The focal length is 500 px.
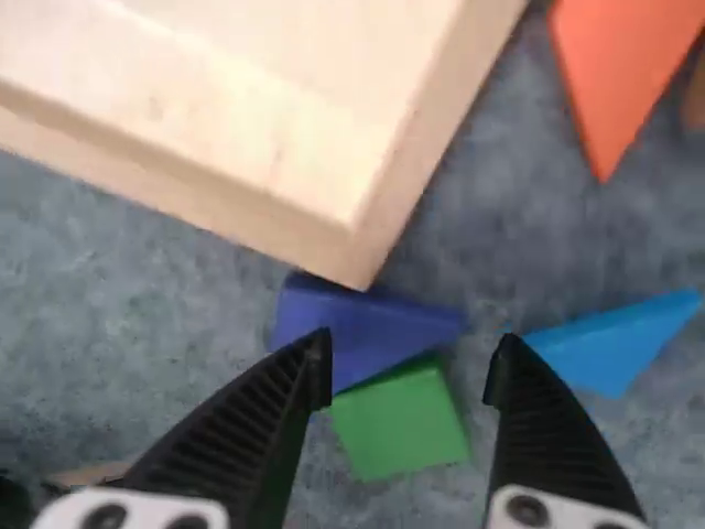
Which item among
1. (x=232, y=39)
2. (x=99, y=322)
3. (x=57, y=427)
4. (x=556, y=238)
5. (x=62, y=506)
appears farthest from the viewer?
(x=57, y=427)

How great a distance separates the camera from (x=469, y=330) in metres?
0.136

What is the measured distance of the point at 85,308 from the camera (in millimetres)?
139

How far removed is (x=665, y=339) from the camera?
4.98 inches

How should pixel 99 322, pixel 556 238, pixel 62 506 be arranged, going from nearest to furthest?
pixel 62 506 → pixel 556 238 → pixel 99 322

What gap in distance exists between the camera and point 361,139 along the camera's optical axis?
109 millimetres

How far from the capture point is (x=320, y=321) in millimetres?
126

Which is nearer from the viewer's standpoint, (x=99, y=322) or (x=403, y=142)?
(x=403, y=142)

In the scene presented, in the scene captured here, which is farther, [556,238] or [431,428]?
[431,428]

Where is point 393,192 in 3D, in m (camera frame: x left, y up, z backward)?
(-0.010, 0.014, -0.107)

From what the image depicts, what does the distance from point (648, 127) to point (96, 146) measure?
117 mm

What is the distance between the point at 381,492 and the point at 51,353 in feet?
0.375

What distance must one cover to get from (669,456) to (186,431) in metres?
0.149

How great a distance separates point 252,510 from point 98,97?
8.7cm

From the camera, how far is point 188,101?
0.106 metres

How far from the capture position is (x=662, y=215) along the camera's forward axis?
117 millimetres

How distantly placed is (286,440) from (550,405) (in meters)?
0.051

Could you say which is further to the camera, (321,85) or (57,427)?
(57,427)

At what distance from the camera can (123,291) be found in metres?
0.136

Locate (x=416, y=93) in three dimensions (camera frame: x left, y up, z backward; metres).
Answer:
(-0.014, 0.034, -0.103)

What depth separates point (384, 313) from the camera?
0.125 metres

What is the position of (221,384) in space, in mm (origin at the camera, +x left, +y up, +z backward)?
(38, -38, -151)

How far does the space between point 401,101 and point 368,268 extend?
0.123ft
